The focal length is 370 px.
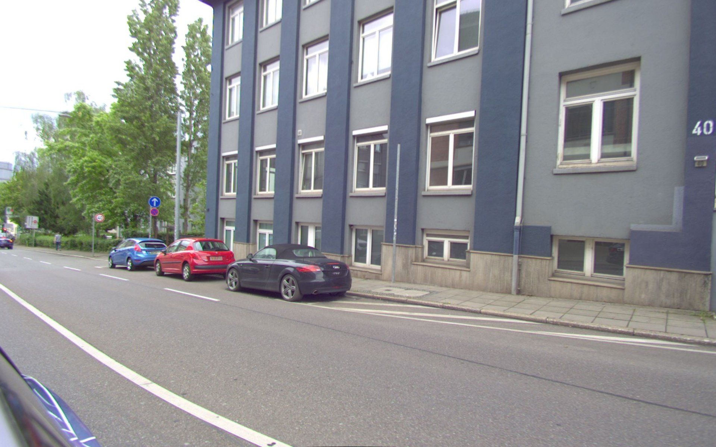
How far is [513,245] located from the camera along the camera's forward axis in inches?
369

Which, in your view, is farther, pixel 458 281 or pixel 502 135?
pixel 458 281

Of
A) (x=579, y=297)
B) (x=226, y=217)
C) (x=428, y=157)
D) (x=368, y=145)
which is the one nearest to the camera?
(x=579, y=297)

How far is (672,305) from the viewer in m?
7.32

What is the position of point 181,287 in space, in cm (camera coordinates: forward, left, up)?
(1121, 514, -190)

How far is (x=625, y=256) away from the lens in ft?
26.9

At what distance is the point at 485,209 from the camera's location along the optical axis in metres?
9.86

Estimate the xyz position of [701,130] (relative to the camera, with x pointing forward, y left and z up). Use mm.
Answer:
(7134, -6695, 1713)

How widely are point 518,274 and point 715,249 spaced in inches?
141

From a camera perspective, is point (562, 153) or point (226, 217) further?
point (226, 217)

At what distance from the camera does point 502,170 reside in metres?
9.59

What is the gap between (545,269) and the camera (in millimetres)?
8837

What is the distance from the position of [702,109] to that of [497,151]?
3882 mm

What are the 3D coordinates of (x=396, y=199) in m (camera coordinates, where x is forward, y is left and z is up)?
(11.66, -1.39, 0.70)

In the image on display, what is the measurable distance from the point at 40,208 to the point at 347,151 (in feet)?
187

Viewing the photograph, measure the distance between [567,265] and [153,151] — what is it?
89.1 feet

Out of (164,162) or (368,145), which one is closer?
(368,145)

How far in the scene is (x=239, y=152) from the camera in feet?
58.0

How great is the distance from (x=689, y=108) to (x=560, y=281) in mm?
4172

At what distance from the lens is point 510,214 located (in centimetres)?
945

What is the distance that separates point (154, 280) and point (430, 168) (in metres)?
10.2

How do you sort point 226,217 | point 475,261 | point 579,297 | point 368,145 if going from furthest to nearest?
point 226,217 > point 368,145 > point 475,261 > point 579,297

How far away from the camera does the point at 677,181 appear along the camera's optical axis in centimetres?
746
